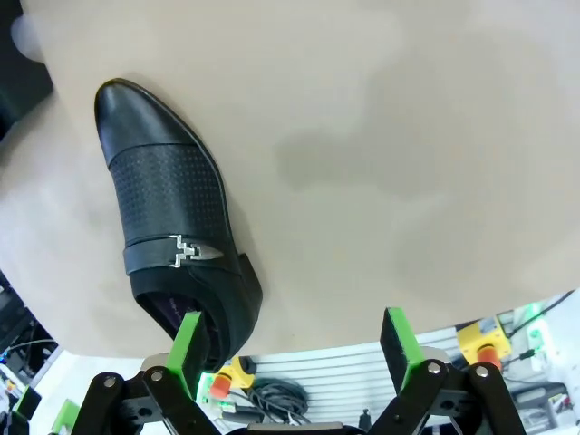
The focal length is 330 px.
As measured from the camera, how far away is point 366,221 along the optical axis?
0.913ft

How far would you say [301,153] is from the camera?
0.852 ft

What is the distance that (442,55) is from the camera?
0.197 meters

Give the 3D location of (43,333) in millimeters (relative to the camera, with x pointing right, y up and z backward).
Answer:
(-2219, -980, -2250)

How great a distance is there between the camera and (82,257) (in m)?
0.394

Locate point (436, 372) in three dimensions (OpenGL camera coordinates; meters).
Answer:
(0.045, -0.046, -0.088)

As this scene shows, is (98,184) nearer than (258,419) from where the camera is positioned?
Yes

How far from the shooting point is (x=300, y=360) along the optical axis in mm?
612

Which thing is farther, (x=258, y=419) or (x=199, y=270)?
(x=258, y=419)

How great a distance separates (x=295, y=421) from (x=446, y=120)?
0.722 m

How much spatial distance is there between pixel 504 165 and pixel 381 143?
10.6cm

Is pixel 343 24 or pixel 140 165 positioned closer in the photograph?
pixel 343 24

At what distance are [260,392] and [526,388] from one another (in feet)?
1.962

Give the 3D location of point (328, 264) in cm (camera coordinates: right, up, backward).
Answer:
(3.6, -3.7, -31.0)

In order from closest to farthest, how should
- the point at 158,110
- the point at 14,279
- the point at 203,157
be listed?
1. the point at 158,110
2. the point at 203,157
3. the point at 14,279

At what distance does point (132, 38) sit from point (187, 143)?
11.4cm

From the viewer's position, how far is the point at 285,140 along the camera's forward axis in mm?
257

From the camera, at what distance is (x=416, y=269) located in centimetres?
29.2

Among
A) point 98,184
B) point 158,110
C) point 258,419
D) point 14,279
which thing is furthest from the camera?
point 258,419

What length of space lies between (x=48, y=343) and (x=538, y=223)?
10.435ft

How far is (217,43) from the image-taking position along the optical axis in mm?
226

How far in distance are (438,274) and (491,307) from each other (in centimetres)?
8.4

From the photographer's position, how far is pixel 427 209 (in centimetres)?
26.0
